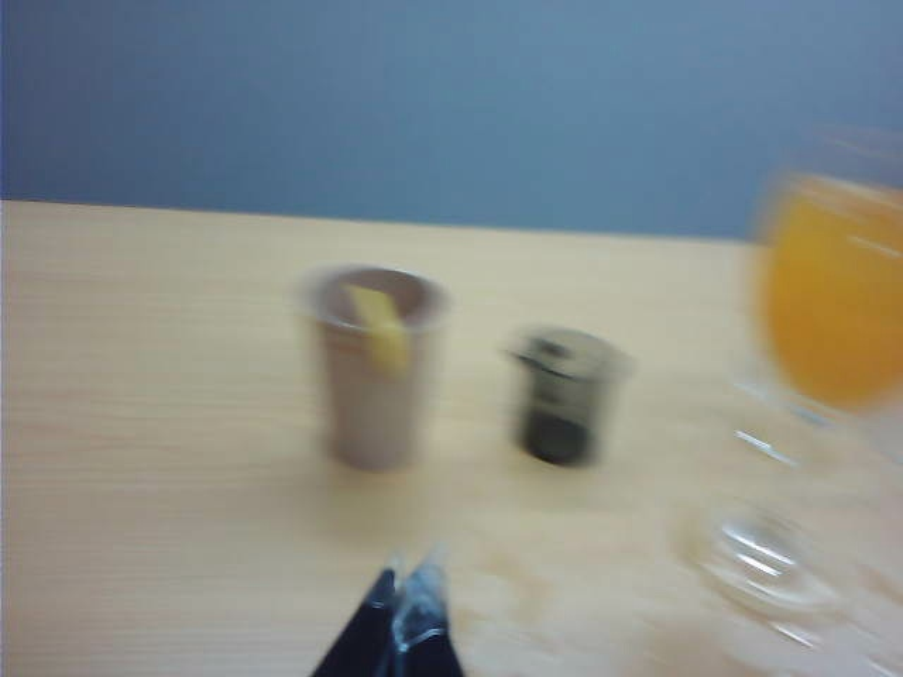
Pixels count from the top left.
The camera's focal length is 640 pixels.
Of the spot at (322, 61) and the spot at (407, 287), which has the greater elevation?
spot at (322, 61)

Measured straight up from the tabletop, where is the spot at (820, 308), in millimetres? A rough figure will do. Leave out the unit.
147

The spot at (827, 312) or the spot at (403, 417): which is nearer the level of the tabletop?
spot at (403, 417)

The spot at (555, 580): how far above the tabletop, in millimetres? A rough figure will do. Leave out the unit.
0

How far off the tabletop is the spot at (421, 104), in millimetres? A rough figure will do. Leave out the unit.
125

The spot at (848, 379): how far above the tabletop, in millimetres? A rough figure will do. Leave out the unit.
122

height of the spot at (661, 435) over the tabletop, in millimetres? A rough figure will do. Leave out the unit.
0

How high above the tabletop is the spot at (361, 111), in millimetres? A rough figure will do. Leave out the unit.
113

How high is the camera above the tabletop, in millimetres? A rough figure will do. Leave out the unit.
236

